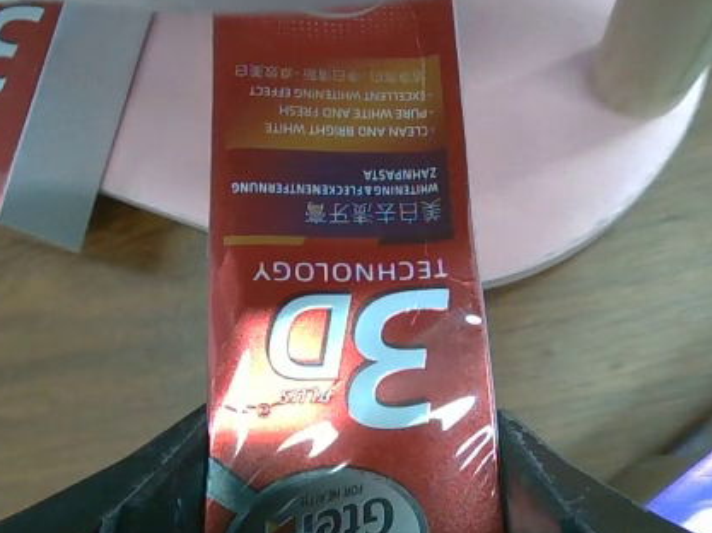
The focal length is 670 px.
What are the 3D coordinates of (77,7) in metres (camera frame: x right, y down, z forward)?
(-0.082, -0.076, 0.207)

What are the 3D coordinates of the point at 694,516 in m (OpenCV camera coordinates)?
(0.088, 0.065, 0.162)

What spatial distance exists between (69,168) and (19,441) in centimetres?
10.9

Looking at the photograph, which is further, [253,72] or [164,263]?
[164,263]

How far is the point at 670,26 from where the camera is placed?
15.7 cm

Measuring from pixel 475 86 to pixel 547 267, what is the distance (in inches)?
2.45

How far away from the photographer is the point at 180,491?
104 mm

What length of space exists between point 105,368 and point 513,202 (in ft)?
0.52

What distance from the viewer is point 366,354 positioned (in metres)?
0.12

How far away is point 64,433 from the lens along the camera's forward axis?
0.814 ft

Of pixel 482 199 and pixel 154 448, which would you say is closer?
pixel 154 448

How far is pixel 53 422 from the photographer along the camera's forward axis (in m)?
0.25

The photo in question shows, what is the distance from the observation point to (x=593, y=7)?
21.3cm

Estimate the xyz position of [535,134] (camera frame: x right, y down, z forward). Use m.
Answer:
(0.056, -0.041, 0.208)

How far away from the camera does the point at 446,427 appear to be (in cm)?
12.0

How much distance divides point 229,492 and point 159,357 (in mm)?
143

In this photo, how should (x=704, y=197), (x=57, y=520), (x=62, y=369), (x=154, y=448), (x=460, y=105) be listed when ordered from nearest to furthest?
(x=57, y=520) → (x=154, y=448) → (x=460, y=105) → (x=704, y=197) → (x=62, y=369)

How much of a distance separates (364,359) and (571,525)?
5.4cm

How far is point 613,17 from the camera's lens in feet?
0.58

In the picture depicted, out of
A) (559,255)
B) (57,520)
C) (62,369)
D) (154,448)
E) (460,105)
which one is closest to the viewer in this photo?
(57,520)

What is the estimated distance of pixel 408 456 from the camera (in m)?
0.12

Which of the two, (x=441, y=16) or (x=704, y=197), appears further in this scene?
(x=704, y=197)

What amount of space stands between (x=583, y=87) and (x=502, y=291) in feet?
0.23
